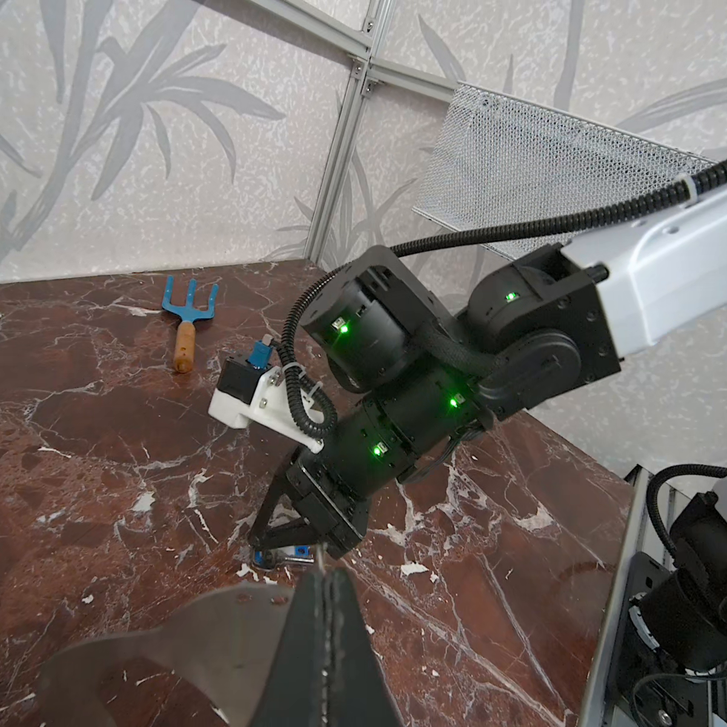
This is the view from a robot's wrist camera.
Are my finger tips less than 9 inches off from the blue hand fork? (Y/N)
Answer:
N.
